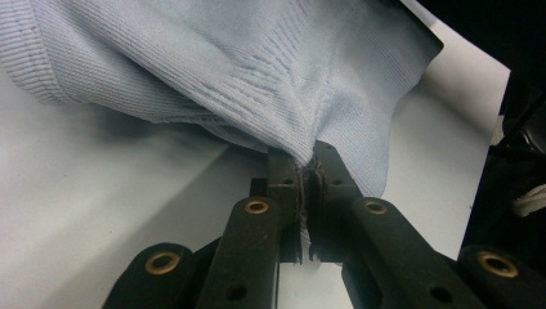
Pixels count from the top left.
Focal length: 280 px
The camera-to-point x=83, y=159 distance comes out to 11.2 centimetres.
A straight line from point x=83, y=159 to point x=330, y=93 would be 10.8 centimetres long.
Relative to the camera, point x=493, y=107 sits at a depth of 24.6 centimetres.
